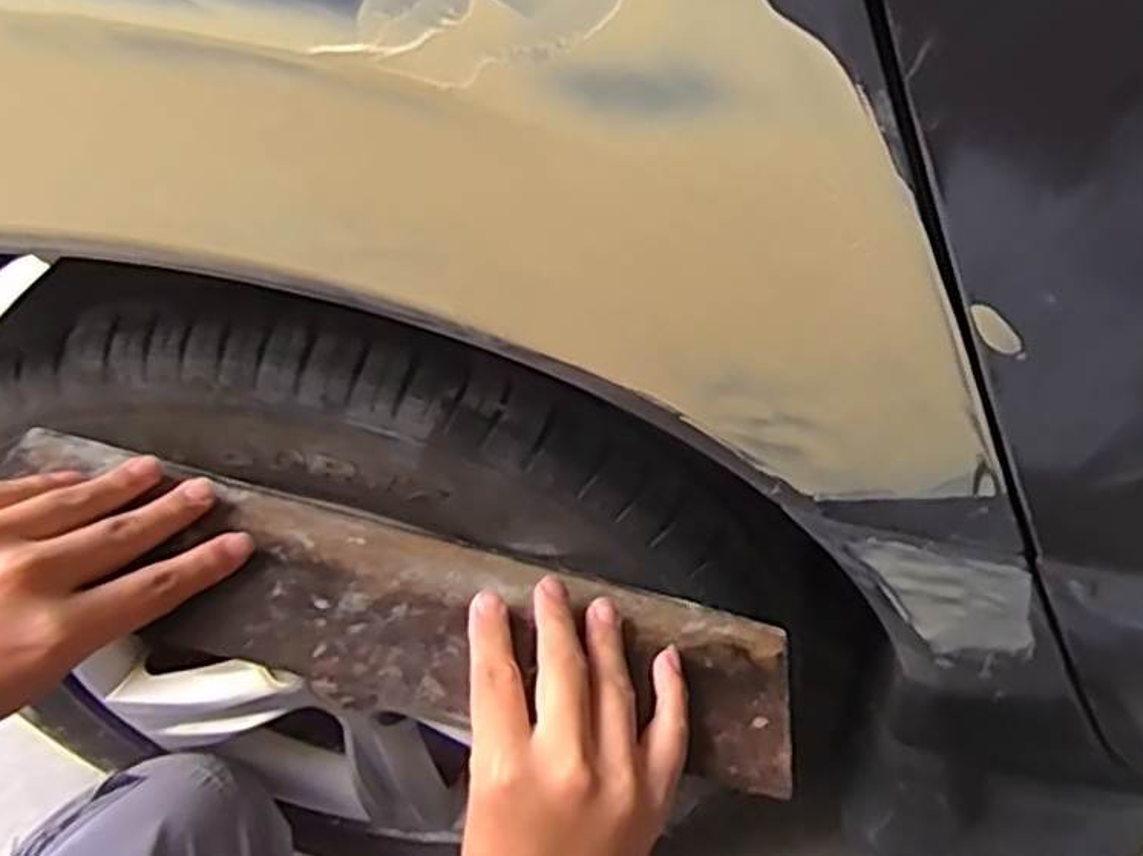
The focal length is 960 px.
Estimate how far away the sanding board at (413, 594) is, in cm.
42.2
